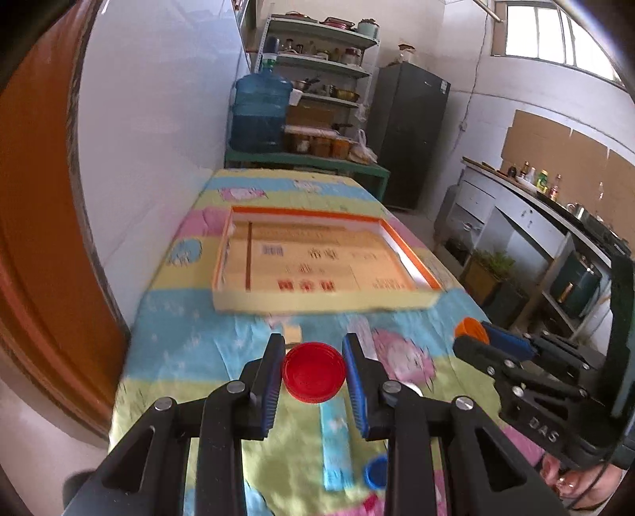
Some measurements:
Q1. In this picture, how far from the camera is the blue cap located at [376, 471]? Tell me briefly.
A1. That's 5.7 inches.

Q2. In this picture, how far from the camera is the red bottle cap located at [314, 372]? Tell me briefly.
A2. That's 4.3 inches.

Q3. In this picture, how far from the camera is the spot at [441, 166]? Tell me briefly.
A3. That's 79.9 inches.

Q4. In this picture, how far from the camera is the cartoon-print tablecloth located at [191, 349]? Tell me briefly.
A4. That's 8.3 inches.

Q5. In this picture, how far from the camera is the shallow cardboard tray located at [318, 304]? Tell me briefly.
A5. That's 10.8 inches.

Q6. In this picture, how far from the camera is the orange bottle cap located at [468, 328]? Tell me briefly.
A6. That's 6.1 inches.

